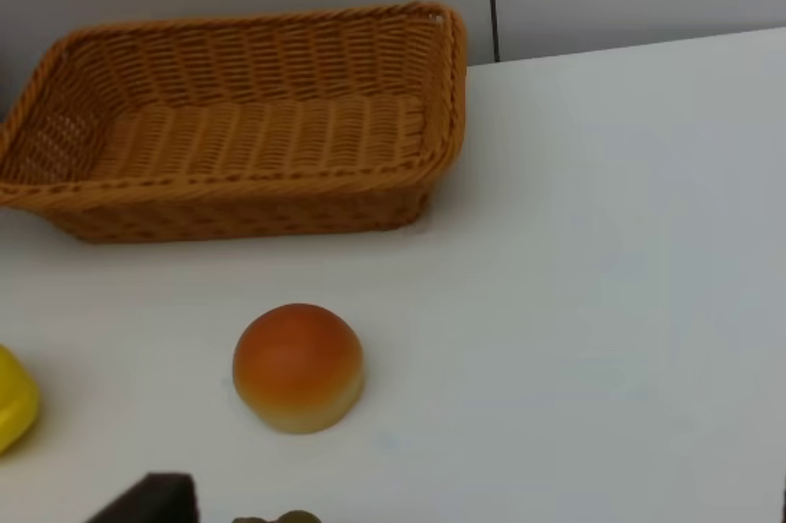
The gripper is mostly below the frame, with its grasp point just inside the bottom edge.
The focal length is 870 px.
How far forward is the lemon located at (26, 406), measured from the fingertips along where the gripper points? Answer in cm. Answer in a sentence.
Only counting the approach direction, the lemon located at (26, 406) is forward of the fingertip plane by 29.9 cm.
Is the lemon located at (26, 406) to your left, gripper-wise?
Yes.
